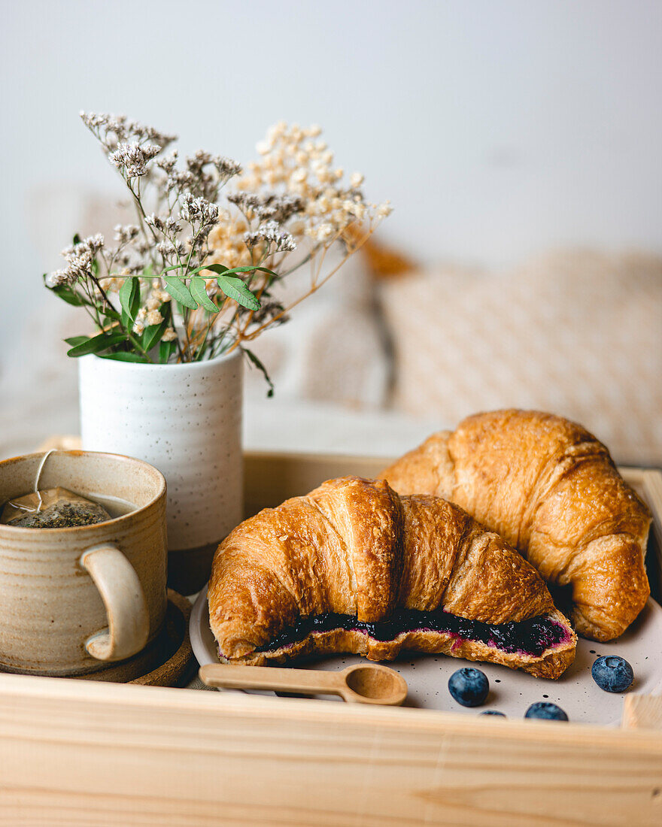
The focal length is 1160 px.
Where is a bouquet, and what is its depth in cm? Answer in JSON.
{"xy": [208, 244], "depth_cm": 52.5}
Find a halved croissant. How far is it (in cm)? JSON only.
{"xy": [379, 584], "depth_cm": 48.4}
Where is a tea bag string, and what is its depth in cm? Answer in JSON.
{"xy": [40, 474], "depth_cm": 50.3}
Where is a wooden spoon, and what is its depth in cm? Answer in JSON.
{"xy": [314, 681], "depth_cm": 44.7}
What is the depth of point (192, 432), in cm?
53.5
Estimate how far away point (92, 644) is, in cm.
45.1
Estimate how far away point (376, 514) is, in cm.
49.3
